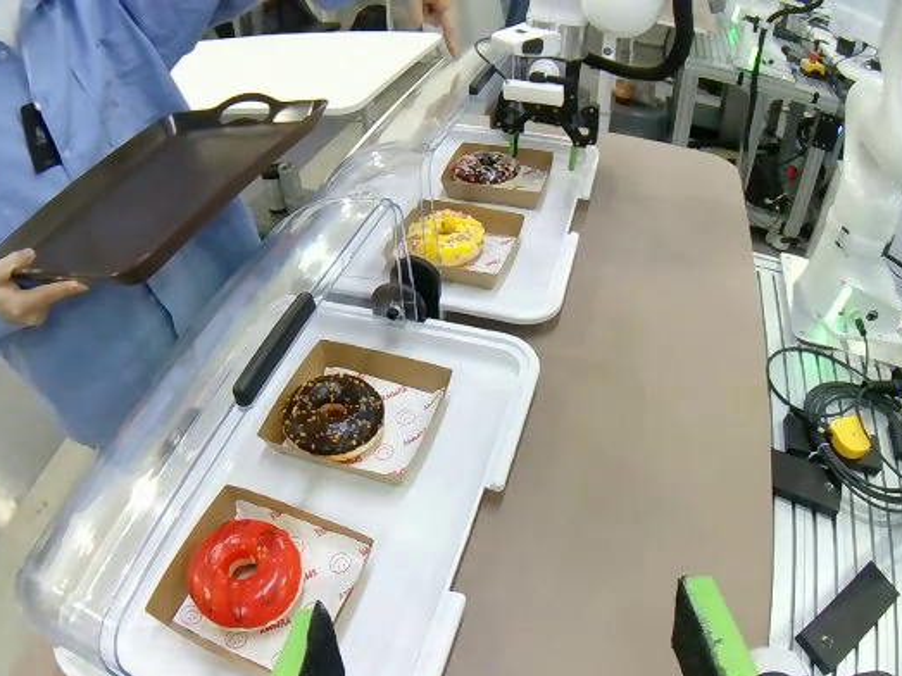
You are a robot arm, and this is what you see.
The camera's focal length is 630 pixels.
- Looking at this photo's reflection in a mirror, which side of the picture is the red donut at (245, 568) on, right or left?
= right
- Which half of the photo would you search to find the part of the shirt at (92, 61), right or left?
= left
- Would it be wrong to say the part of the shirt at (92, 61) is in the left half of the picture?
= no
